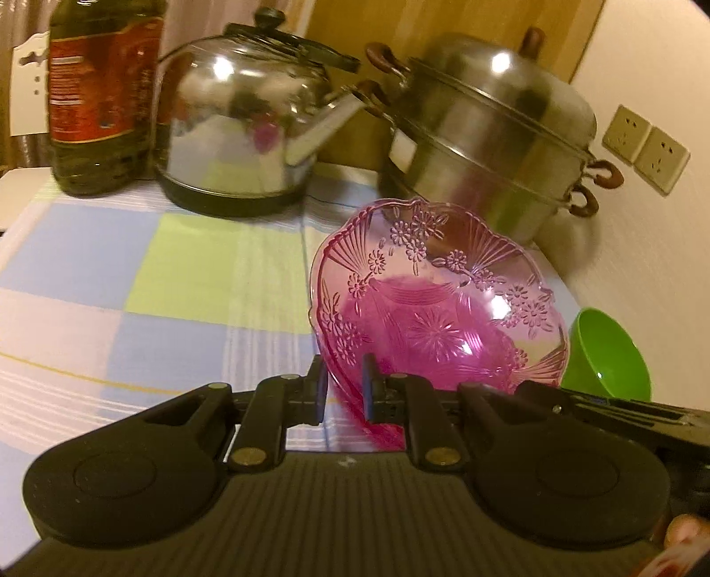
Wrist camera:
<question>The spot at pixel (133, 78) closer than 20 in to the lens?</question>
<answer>Yes.</answer>
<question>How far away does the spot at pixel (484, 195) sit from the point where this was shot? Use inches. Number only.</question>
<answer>13.8</answer>
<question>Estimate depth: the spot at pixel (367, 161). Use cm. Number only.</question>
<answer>56.9</answer>
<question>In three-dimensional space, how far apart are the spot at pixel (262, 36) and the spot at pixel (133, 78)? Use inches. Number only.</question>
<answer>6.4</answer>
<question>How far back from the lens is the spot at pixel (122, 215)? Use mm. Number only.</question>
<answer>327</answer>
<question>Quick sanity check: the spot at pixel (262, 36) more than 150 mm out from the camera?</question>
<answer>Yes.</answer>
